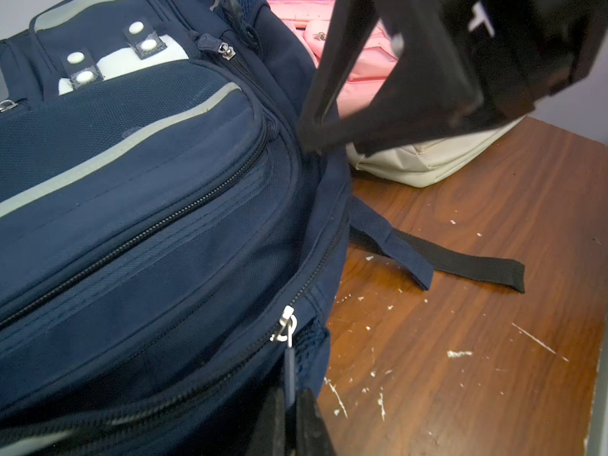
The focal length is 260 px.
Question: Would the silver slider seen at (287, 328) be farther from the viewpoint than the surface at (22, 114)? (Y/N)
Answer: N.

